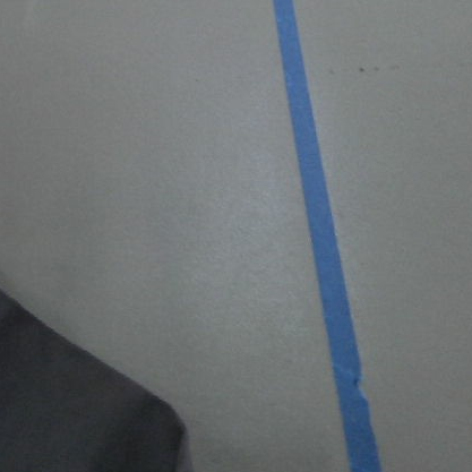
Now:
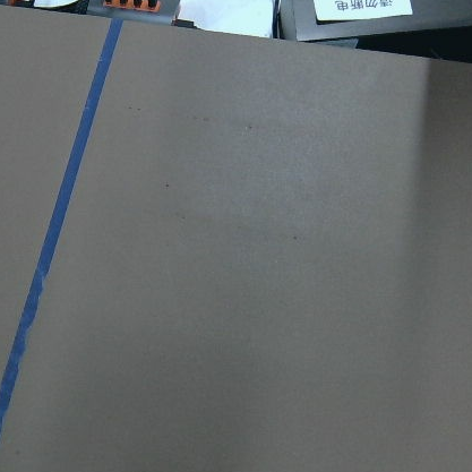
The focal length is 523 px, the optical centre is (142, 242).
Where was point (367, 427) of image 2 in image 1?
out of view
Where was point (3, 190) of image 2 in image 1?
[202, 235]
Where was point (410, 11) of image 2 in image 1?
out of view
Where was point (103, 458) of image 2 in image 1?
out of view
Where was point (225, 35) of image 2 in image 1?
out of view
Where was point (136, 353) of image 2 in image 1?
out of view
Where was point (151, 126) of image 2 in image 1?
[410, 87]
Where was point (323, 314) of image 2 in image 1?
out of view
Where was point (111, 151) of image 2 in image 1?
[365, 134]
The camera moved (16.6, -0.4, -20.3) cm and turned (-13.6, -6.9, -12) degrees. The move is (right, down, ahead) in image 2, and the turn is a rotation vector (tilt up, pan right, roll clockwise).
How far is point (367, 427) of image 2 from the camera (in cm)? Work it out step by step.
In image 1: out of view, so can't triangulate
Depth ≈ 33.6 cm
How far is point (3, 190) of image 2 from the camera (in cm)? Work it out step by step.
In image 1: (202, 235)
Lens distortion: small
Without the rotation = (202, 235) rotated by (13.6, 6.9, 12) degrees = (283, 128)
Parallax in x = 283 - 3 = 280 px
Pixels from centre = 283 - 142 = 141 px
Depth = (focal length * move right - pixels from centre * move ahead) / parallax = (523 * 16.6 - 141 * (-20.3)) / 280 = (8681.8 - (-2862.3)) / 280 = 11544.1 / 280 = 41.2 cm
